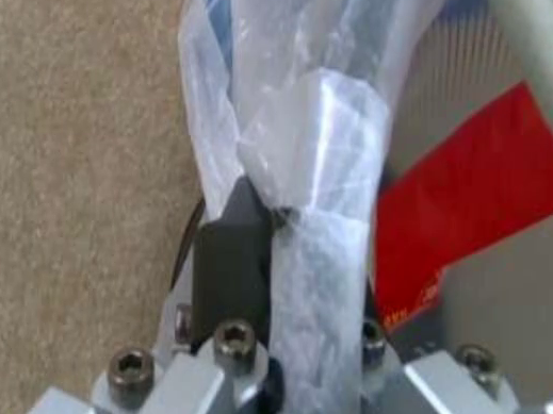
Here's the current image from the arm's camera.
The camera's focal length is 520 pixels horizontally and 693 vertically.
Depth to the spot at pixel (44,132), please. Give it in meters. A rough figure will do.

0.39 meters, roughly.

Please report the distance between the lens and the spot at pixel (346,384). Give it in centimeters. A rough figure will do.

It's roughly 10 centimeters from the lens.

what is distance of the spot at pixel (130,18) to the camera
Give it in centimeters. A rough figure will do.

That's 43 centimeters.

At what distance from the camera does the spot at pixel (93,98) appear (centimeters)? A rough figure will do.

Estimated at 41 centimeters.

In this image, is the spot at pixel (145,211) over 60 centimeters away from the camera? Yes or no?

no

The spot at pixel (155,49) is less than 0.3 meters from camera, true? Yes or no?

no

